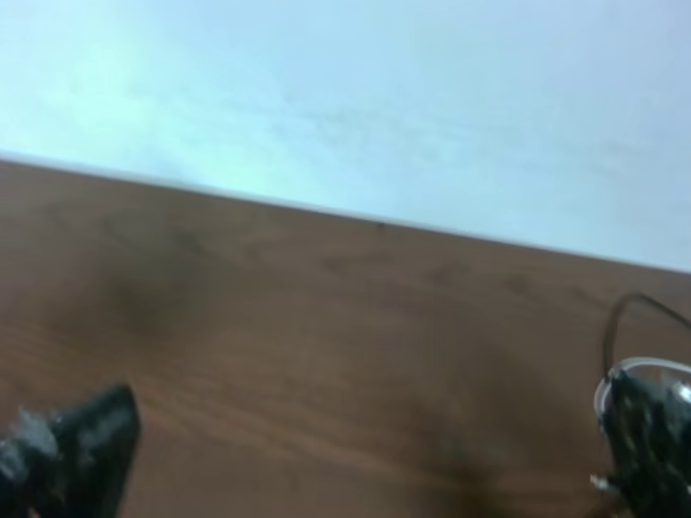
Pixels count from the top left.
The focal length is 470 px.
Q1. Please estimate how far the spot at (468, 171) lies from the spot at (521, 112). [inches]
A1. About 3.7 inches apart.

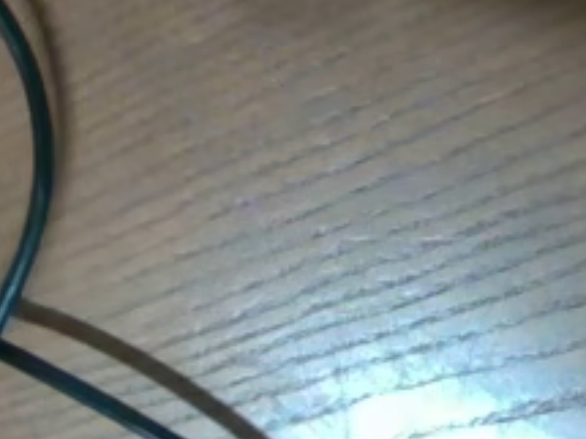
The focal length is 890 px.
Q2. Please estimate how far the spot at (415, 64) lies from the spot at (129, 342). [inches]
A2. About 3.6 inches apart.

